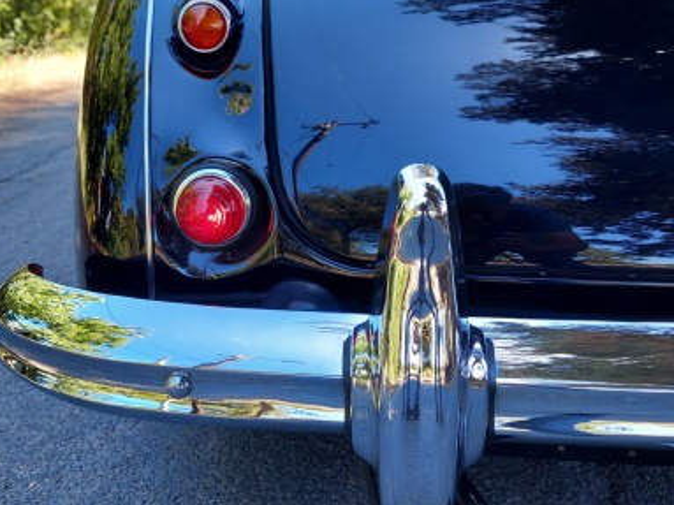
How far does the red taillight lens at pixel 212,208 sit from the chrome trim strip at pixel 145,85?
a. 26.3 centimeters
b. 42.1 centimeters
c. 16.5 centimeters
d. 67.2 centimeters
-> c. 16.5 centimeters
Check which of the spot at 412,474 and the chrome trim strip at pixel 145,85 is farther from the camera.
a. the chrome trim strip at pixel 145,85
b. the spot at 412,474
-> a. the chrome trim strip at pixel 145,85
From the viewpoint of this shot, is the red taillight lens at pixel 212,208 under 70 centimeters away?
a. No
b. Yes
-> a. No
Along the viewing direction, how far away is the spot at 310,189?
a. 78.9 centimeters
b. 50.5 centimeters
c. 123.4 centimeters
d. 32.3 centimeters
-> c. 123.4 centimeters
